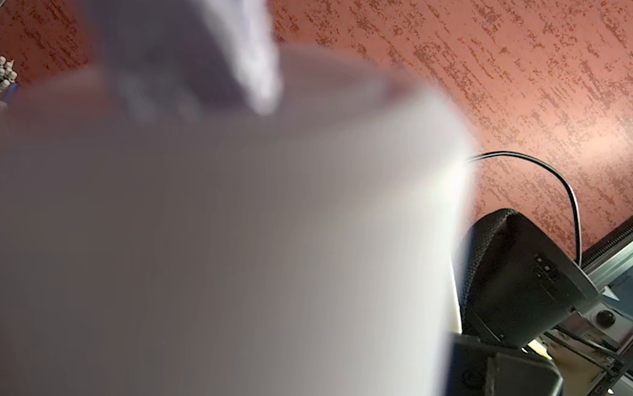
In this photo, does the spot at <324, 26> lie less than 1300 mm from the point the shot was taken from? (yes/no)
yes
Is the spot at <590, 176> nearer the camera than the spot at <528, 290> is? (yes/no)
no
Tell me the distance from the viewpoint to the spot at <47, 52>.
687 mm
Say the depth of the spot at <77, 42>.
686 mm
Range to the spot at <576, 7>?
697 mm
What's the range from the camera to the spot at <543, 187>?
736 mm
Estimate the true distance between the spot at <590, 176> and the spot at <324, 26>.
485 mm
